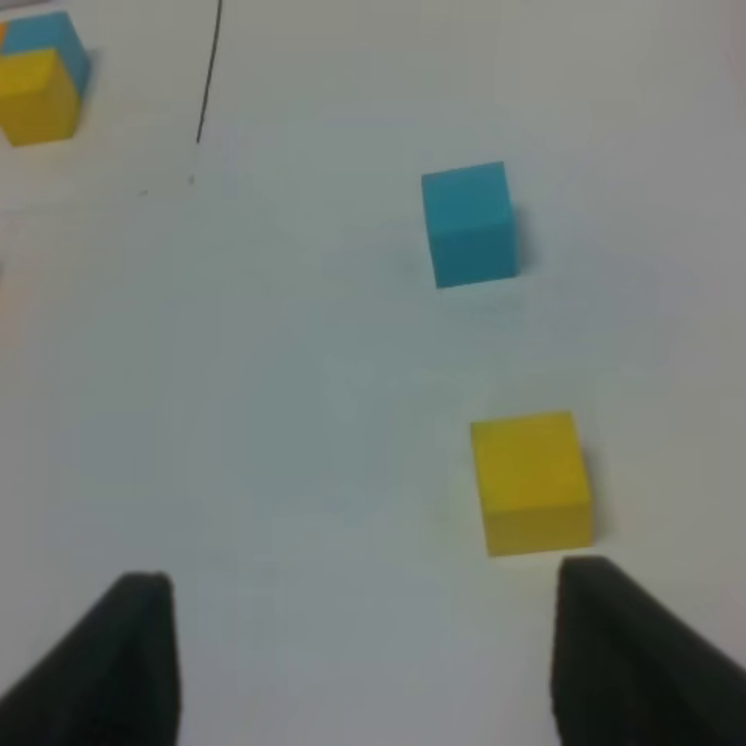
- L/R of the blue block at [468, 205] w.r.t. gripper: right
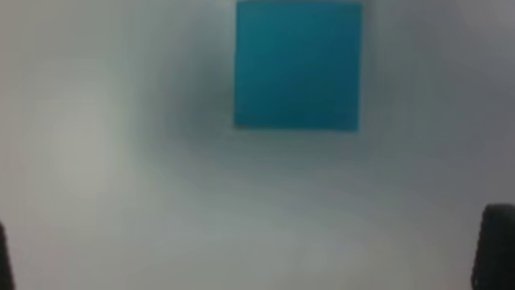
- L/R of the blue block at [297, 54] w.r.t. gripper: right
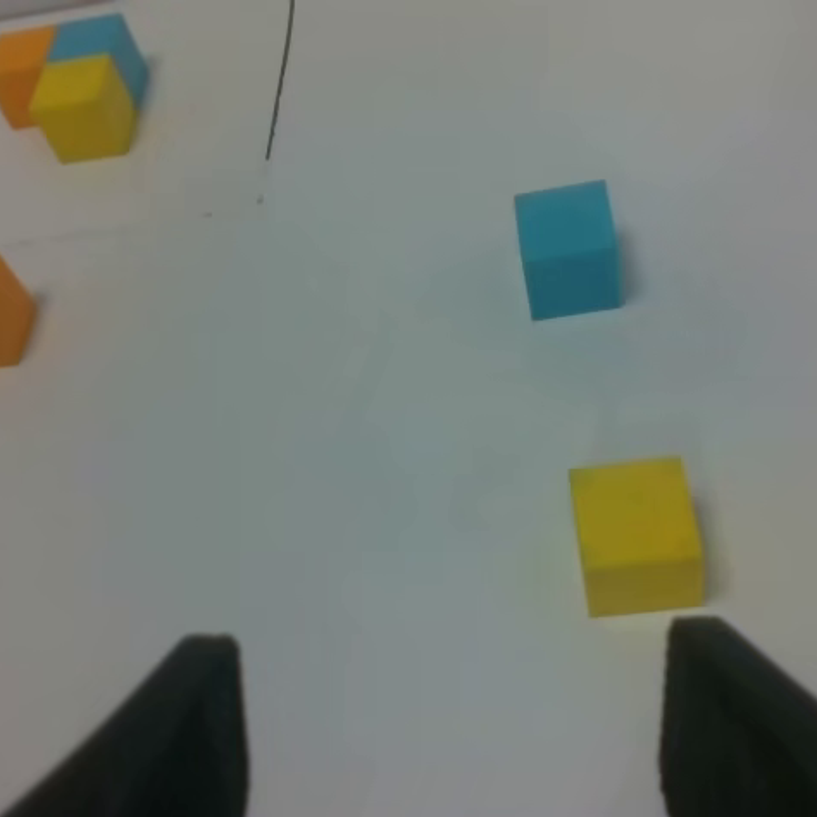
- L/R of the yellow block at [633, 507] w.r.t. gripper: right
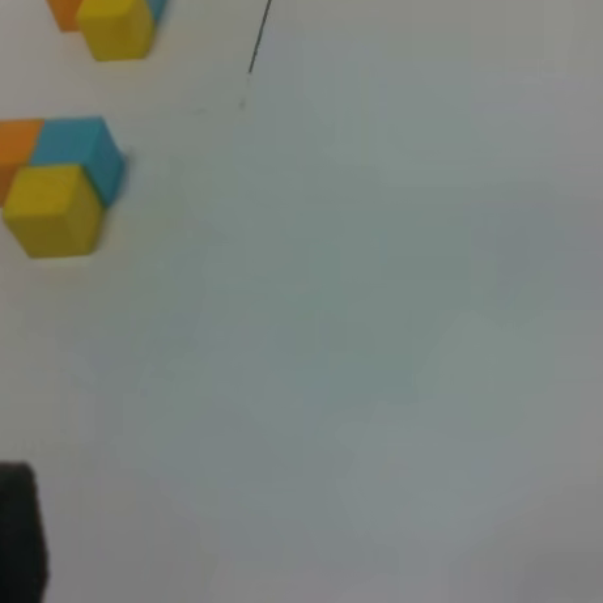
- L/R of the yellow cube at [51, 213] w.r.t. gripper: left
